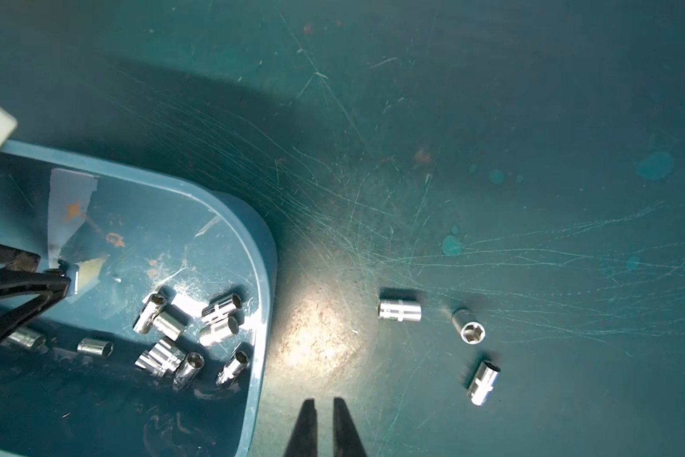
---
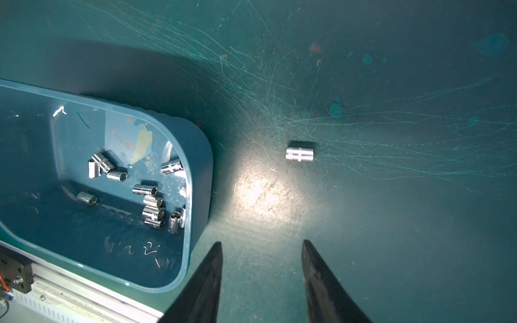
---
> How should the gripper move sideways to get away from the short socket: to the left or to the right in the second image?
right
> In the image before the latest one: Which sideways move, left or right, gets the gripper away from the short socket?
right
